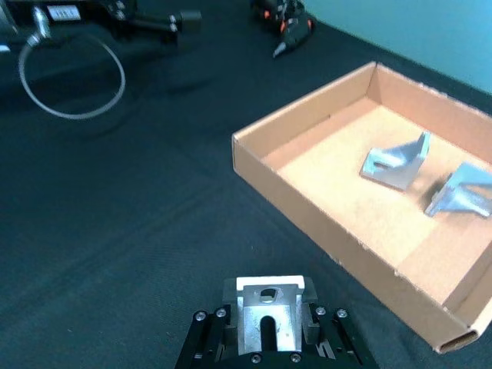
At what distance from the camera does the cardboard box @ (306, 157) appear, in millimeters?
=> I'd say 289 millimeters.
